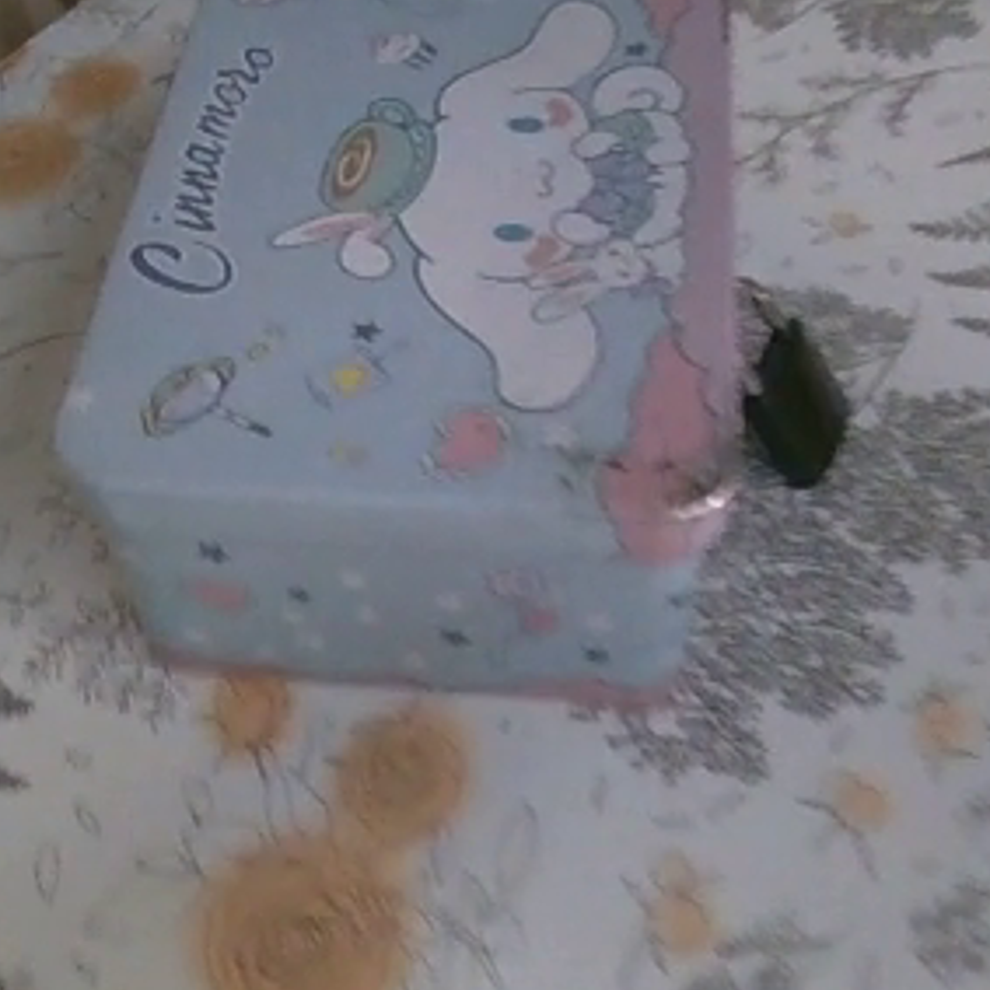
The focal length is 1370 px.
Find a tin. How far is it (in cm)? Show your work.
Position in the image: (404, 351)
Endpoints: (102, 291), (748, 338)
Span in pixels = √((748 - 102)² + (338 - 291)²) = 648 px
Real span ≈ 13.0 cm
Distance = focal length · real span / span in pixels = 1370 · 13.0 / 648 = 27.5 cm
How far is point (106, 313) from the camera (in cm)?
27.4
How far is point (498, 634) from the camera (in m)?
0.29
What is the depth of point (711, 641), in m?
0.32
